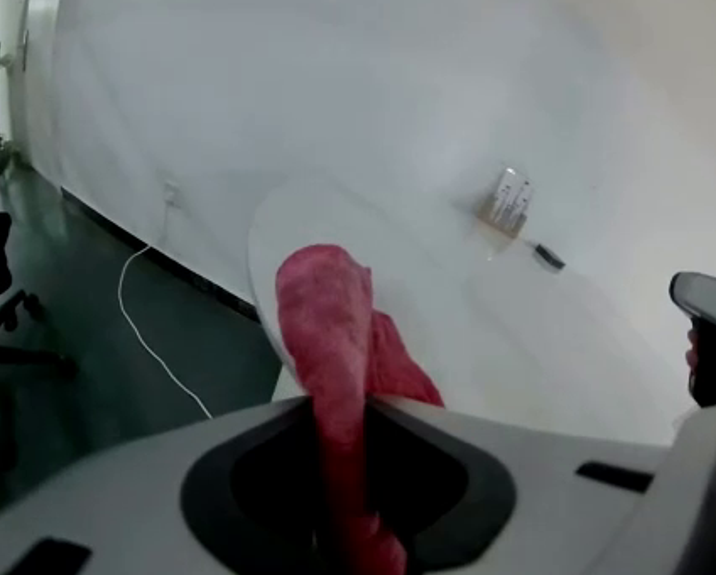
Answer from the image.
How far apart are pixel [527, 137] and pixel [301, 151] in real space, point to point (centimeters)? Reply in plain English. Approximately 54.6 cm.
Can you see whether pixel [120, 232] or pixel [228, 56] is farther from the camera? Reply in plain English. Pixel [120, 232] sits farther back.
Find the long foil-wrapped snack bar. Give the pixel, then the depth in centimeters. The camera can't see the long foil-wrapped snack bar from here.
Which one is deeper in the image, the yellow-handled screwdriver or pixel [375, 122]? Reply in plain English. I can't spot any yellow-handled screwdriver.
